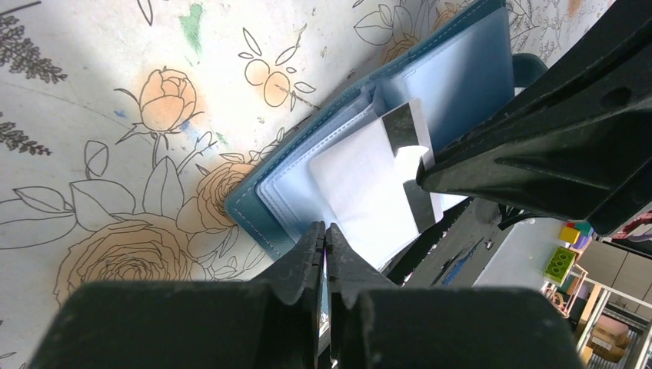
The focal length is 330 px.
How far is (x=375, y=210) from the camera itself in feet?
0.528

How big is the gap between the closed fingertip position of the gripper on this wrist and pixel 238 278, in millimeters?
41

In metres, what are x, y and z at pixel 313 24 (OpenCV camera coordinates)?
(-0.005, -0.062, 0.123)

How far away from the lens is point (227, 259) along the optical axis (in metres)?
0.131

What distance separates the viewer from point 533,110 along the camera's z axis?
139 millimetres

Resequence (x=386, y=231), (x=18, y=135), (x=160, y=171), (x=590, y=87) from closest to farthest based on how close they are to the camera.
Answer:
(x=18, y=135)
(x=160, y=171)
(x=590, y=87)
(x=386, y=231)

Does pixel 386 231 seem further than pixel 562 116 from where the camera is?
Yes

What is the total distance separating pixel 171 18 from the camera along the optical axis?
0.092m

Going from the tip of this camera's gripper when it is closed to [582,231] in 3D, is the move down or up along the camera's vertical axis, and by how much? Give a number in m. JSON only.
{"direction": "down", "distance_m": 0.065}

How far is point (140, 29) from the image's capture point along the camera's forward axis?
0.289ft

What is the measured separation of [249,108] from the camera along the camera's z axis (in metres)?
0.117

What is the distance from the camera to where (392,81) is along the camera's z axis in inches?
5.35

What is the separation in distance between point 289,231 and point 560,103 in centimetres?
11.9

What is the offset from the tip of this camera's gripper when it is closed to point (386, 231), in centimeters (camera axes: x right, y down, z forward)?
(3.3, 0.4, 2.3)

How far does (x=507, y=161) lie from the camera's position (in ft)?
0.479

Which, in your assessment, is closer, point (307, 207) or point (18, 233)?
point (18, 233)

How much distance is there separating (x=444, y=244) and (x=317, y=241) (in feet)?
0.603

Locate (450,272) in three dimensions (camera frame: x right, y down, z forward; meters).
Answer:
(0.113, 0.078, 0.303)

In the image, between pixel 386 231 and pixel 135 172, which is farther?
pixel 386 231

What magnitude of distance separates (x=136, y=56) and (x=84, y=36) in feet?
0.039

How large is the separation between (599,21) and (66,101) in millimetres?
188

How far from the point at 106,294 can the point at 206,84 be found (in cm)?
8.5

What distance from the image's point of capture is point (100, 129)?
0.292 ft

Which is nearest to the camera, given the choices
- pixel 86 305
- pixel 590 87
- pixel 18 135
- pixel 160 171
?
pixel 86 305

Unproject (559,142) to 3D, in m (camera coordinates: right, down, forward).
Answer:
(0.098, -0.019, 0.138)

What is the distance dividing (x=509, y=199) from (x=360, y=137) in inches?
3.27

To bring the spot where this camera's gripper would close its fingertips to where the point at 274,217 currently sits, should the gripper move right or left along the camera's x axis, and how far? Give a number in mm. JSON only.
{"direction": "left", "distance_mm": 19}
